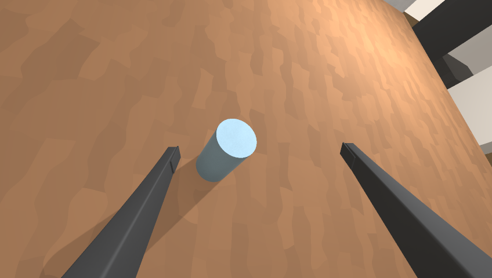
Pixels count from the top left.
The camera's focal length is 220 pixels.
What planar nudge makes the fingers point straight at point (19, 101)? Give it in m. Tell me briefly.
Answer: I'd say 0.186 m to the left and 0.008 m up.
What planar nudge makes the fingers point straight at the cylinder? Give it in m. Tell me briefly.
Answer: I'd say 0.023 m to the left and 0.018 m down.
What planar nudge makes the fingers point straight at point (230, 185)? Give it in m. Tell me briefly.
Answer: I'd say 0.023 m to the left and 0.079 m down.
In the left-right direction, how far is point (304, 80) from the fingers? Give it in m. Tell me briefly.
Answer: 0.091 m to the right.
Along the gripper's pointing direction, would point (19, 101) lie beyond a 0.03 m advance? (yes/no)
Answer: yes
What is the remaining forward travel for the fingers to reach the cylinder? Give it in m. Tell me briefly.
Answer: 0.026 m forward.
